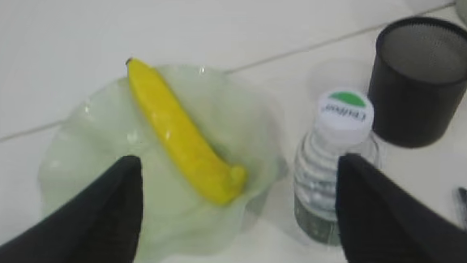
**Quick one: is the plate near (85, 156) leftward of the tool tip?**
Yes.

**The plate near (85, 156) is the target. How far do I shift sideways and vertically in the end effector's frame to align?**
Left by 148 mm, down by 142 mm.

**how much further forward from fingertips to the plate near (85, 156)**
About 240 mm.

